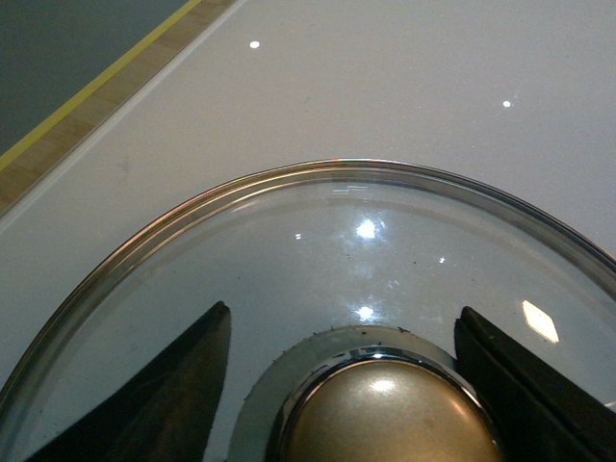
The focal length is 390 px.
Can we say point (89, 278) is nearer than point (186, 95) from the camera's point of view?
Yes

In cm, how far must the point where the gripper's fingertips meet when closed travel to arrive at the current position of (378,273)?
6.7

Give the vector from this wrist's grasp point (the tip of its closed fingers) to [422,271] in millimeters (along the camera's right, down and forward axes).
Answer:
(40, -6, 62)

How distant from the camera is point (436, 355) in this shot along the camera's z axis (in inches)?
3.10

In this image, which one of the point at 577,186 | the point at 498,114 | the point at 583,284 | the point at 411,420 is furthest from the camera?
the point at 498,114

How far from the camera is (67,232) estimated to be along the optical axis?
18.1 cm

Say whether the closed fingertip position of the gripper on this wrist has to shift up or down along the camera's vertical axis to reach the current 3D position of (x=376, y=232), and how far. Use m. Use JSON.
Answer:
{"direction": "up", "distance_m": 0.023}

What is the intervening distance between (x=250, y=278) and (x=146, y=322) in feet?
0.152

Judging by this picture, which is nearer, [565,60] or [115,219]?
[115,219]

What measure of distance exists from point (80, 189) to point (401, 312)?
0.169 m

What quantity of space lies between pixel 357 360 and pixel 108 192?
0.168 metres

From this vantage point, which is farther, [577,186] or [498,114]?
[498,114]

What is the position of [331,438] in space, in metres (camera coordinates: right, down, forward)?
(0.004, 0.035, 0.067)

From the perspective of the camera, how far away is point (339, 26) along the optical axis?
26.6cm

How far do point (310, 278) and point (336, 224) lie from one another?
0.029 metres

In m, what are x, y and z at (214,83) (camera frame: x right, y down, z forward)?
(-0.057, -0.095, 0.236)

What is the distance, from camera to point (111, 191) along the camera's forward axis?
193mm

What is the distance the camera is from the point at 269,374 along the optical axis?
0.084m

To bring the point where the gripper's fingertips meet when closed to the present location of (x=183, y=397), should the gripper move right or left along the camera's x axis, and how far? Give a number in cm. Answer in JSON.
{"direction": "left", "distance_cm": 3.2}

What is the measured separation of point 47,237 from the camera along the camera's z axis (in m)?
0.181

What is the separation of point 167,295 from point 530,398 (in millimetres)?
139

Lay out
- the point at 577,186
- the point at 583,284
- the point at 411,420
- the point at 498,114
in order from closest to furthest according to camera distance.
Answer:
the point at 411,420, the point at 583,284, the point at 577,186, the point at 498,114

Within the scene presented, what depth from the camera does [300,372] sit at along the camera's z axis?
0.077 meters

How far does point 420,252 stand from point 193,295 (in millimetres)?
100

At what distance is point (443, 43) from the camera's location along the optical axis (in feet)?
0.830

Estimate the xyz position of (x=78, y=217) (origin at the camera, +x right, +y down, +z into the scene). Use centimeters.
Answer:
(-11.1, -1.0, 18.6)

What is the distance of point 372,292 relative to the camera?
0.528 ft
